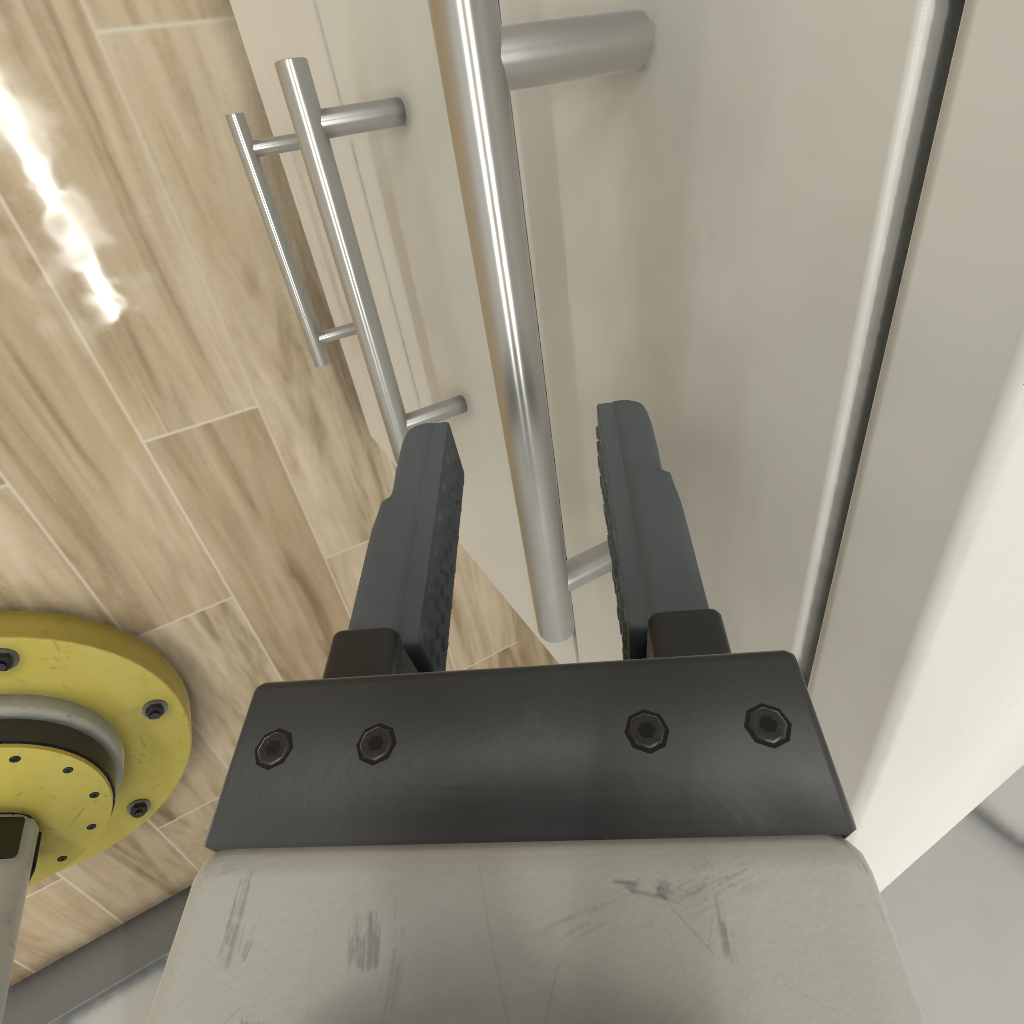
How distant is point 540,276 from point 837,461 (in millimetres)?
112

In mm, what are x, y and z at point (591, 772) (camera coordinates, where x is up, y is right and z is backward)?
(-28, 9, -61)

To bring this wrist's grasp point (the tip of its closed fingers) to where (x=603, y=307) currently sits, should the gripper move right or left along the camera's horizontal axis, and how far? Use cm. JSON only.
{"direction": "right", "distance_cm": 2.3}

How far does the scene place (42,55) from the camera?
16.54 inches

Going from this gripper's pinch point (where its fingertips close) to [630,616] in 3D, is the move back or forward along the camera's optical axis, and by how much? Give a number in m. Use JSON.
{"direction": "back", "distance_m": 0.044}

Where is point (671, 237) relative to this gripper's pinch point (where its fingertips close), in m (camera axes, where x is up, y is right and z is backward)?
(0.045, 0.033, 0.002)

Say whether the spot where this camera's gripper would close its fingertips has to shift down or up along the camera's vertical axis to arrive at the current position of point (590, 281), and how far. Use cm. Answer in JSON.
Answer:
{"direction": "up", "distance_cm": 4.9}

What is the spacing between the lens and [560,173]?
15.4 cm

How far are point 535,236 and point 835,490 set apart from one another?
0.117 m

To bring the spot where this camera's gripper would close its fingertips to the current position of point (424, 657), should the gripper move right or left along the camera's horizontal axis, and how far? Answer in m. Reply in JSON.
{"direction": "left", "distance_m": 0.018}

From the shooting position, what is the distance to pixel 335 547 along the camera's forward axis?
0.720m

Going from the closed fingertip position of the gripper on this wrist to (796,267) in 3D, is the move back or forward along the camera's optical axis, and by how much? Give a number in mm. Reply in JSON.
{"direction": "back", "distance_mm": 26}

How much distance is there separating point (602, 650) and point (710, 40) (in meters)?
0.218

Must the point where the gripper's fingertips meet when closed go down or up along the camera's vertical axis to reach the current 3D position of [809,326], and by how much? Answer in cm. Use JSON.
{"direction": "up", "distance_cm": 1.8}

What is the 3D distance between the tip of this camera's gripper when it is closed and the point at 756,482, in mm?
55

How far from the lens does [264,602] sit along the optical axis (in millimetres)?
707

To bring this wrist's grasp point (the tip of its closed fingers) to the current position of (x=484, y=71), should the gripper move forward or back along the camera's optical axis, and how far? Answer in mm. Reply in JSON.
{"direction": "back", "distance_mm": 30}

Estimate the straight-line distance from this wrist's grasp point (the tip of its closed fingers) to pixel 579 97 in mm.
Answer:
85

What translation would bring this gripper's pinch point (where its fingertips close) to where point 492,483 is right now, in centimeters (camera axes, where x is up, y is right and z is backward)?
(-0.1, -1.4, -18.1)

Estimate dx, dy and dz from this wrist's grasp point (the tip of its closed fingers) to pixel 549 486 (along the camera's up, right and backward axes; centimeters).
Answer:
(-1.0, 0.7, -2.0)
